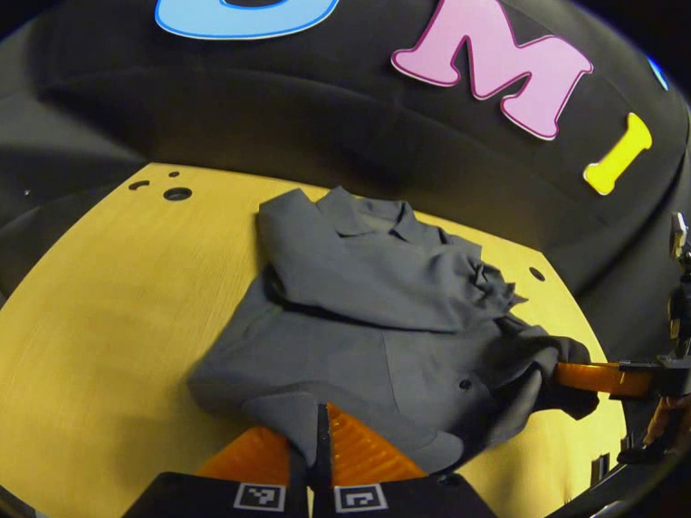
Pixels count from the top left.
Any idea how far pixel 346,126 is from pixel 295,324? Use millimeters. Around 374 mm.
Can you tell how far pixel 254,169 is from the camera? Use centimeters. Roughly 54.1 cm from the viewpoint.
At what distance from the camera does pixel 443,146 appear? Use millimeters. The depth is 472 mm.
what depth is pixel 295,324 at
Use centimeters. 31.2 cm from the camera.
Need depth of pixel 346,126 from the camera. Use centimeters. That's 45.0 cm.
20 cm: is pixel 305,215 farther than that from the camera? yes
